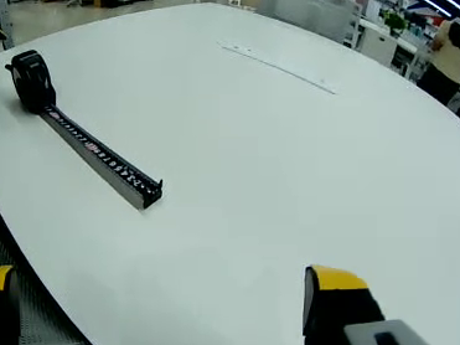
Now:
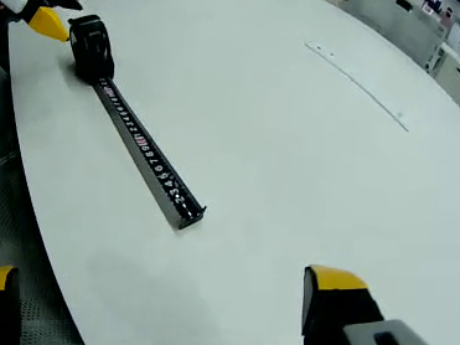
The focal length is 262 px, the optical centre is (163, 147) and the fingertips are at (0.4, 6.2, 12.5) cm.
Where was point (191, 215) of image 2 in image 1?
[151, 192]
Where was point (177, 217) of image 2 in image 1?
[140, 199]
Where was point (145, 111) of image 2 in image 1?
[90, 124]
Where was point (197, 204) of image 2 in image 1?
[154, 181]
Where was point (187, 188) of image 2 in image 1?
[142, 172]
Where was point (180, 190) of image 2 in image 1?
[136, 176]
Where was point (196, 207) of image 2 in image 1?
[153, 185]
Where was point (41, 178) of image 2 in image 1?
[6, 195]
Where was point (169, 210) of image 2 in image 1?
[131, 195]
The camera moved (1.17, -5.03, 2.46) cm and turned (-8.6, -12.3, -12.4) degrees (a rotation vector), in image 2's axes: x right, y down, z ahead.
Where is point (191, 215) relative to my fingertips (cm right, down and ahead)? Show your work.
In image 1: (151, 192)
Lens distortion: small
Without the rotation = (151, 192) rotated by (8.6, 12.3, 12.4) degrees = (202, 155)
Disparity in y = 155 − 215 = -60 px
Pixels from centre = 155 − 147 = 8 px
Depth = (focal length × move down − pixels from centre × move ahead) ÷ disparity = (262 × (-5.03) − 8 × 2.46) ÷ (-60) = (-1317.86 − 19.68) ÷ (-60) = -1337.54 ÷ (-60) = 22.3 cm
Right of the camera ≈ 2.4 cm
Down from the camera ≈ 6.0 cm
Offset = (right, down, depth) − fingertips = (2.4, 6.0, 22.3) − (0.4, 6.2, 12.5) = (2.0, -0.2, 9.8) cm
Between the fingers? no
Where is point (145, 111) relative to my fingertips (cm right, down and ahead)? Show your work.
In image 1: (90, 124)
Lens distortion: small
Without the rotation = (90, 124) rotated by (8.6, 12.3, 12.4) degrees = (157, 76)
Disparity in y = 76 − 111 = -35 px
Pixels from centre = 76 − 147 = -71 px
Depth = (focal length × move down − pixels from centre × move ahead) ÷ disparity = (262 × (-5.03) − (-71) × 2.46) ÷ (-35) = (-1317.86 − (-174.66)) ÷ (-35) = -1143.2 ÷ (-35) = 32.7 cm
Right of the camera = (x − centre x) × depth ÷ focal length = (145 − 163) × 32.7 ÷ 262 = -2.2 cm
Down from the camera = (y − centre y) × depth ÷ focal length = (111 − 147) × 32.7 ÷ 262 = -4.5 cm
Offset = (right, down, depth) − fingertips = (-2.2, -4.5, 32.7) − (0.4, 6.2, 12.5) = (-2.6, -10.7, 20.2) cm
Between the fingers? no
